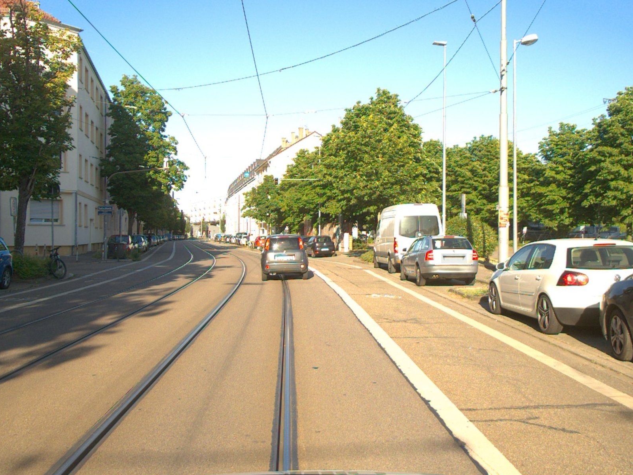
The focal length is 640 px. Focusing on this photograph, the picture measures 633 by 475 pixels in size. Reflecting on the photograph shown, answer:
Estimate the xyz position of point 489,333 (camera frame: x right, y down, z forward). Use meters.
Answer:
(2.74, 1.45, 10.21)

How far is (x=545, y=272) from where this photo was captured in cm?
1056

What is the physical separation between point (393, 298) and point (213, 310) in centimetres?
451

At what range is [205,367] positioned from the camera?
7497 mm

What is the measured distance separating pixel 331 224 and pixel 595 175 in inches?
848

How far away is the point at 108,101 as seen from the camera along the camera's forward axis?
197ft

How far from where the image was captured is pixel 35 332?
10304mm

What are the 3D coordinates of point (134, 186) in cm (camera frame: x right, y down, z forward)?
(-1488, -398, 5185)

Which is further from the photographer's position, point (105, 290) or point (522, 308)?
point (105, 290)

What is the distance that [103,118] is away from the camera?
186ft

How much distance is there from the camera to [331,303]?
1411cm

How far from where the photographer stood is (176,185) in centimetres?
5384

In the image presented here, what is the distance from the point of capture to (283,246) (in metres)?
21.0

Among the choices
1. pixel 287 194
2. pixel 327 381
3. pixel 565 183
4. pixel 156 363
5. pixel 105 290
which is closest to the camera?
pixel 327 381

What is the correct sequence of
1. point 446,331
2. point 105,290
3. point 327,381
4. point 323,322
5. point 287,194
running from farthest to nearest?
point 287,194, point 105,290, point 323,322, point 446,331, point 327,381

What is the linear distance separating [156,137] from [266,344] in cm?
4613

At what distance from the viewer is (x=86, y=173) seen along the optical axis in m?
46.9

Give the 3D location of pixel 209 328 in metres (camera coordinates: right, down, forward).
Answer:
(-1.79, 1.45, 10.62)

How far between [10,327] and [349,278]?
1265 cm

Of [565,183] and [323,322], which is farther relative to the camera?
[565,183]

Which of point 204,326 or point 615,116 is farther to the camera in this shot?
point 615,116

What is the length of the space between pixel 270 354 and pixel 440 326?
12.3 ft

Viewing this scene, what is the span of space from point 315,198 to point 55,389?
48085mm
